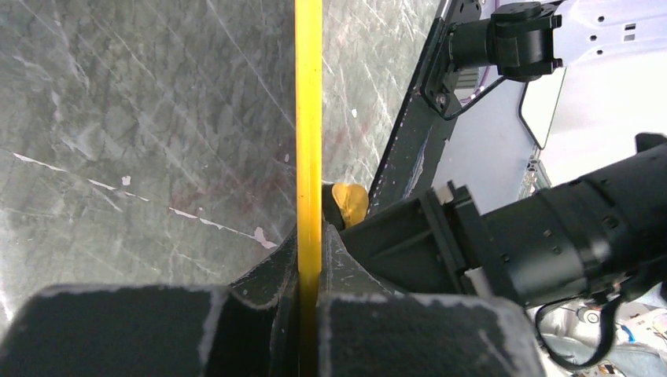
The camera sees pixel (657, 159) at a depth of 161 mm.
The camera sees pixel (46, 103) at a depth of 210 mm.
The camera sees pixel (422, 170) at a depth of 502 mm.
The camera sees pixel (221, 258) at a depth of 307 mm.
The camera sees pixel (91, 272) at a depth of 239 mm.
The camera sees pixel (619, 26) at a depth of 345 mm.
